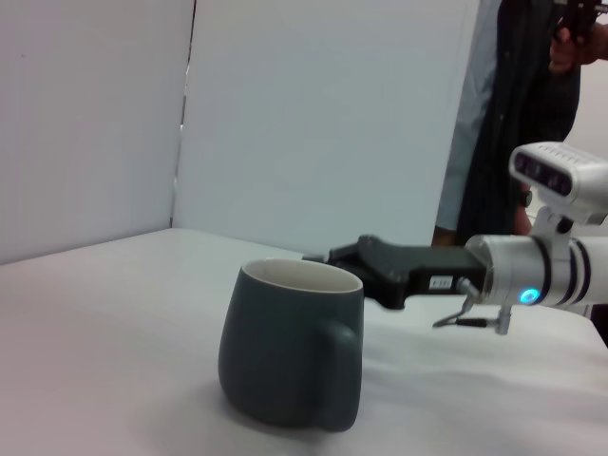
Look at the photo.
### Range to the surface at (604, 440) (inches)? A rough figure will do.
16

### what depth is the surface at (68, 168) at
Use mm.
661

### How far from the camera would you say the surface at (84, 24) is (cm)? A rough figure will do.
63

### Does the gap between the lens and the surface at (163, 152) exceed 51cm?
Yes.

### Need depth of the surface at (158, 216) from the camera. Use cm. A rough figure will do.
86

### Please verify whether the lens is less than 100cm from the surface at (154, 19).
Yes.

